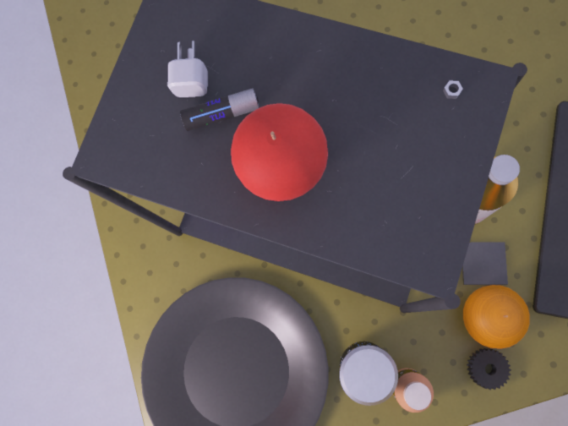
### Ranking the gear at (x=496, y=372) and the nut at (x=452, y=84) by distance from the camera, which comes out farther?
the gear

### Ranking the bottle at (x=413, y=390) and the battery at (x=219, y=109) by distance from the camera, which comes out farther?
the bottle

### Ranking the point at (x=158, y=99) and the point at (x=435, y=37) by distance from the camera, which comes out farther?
the point at (x=435, y=37)

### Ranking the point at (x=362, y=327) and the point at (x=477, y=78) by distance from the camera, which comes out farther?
the point at (x=362, y=327)

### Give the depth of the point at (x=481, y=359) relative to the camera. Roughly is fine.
68cm

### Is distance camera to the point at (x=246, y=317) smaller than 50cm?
no

